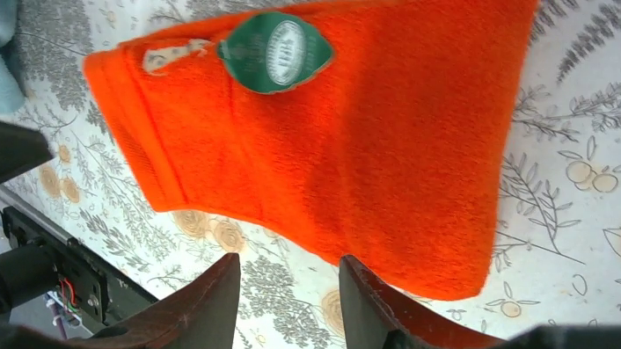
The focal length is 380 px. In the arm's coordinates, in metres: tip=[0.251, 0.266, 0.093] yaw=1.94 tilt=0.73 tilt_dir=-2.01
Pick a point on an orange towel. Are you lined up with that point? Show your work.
Orange towel: pixel (351, 162)
Spot straight below the gripper: (352, 212)
Gap right in the image ≈ -0.003 m
Gap up in the image ≈ 0.027 m
Image right, in the arm's axes = (cos(yaw), sin(yaw)) = (cos(1.94), sin(1.94)) = (-0.361, 0.933)
Image up, in the arm's axes = (-sin(yaw), cos(yaw)) = (-0.933, -0.361)
Move = gap right × image right + gap up × image up = -0.003 × (-0.361, 0.933) + 0.027 × (-0.933, -0.361) = (-0.024, -0.013) m
Goal = tip + move = (0.251, 0.266) + (-0.024, -0.013) = (0.227, 0.253) m
Length of the move = √((-0.024)² + (-0.013)²) = 0.027 m
Lined up (within 0.02 m)? 0.027 ≥ 0.02, so no
